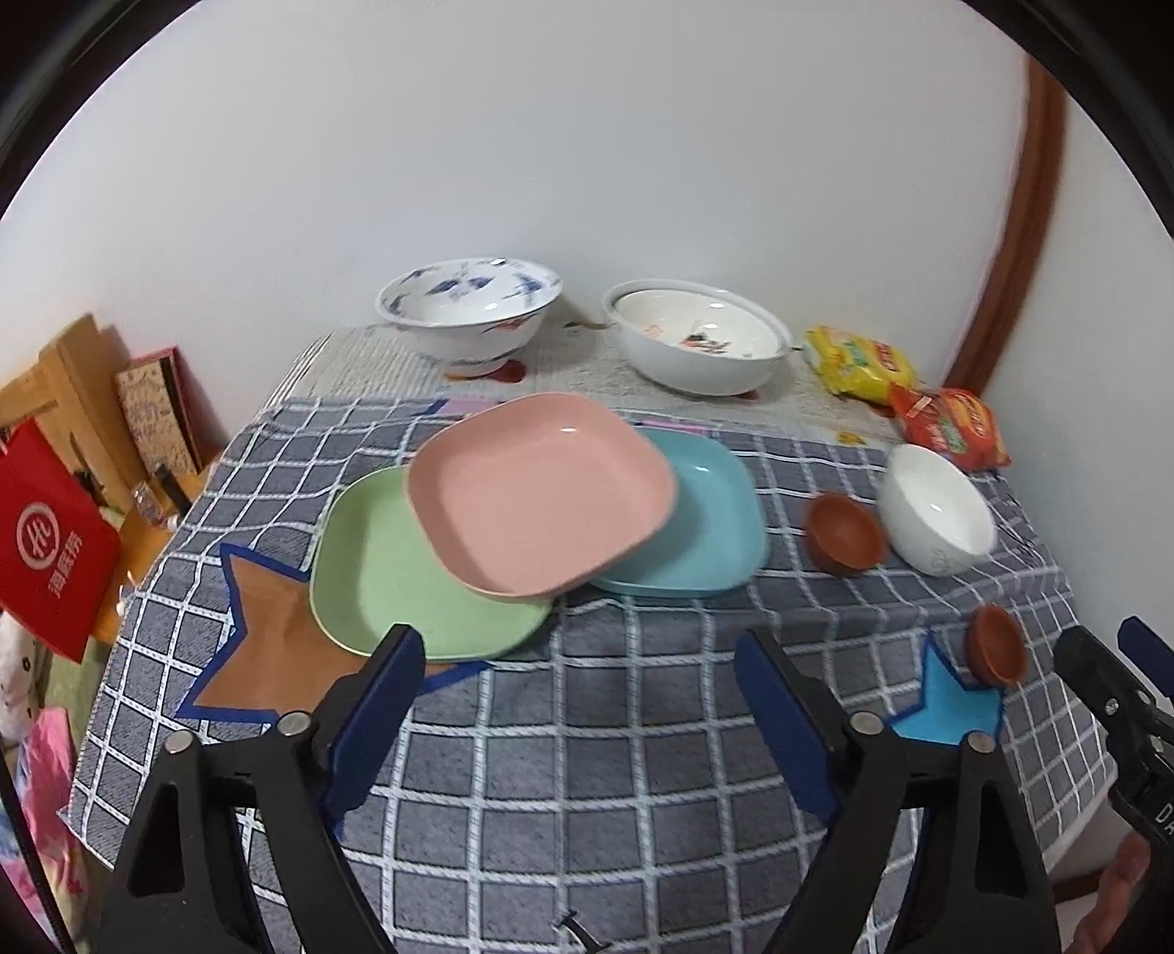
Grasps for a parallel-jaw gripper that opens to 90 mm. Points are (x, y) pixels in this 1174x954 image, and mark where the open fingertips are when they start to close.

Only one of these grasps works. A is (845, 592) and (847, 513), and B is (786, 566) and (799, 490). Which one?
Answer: A

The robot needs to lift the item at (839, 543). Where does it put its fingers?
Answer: [[791, 511], [878, 583]]

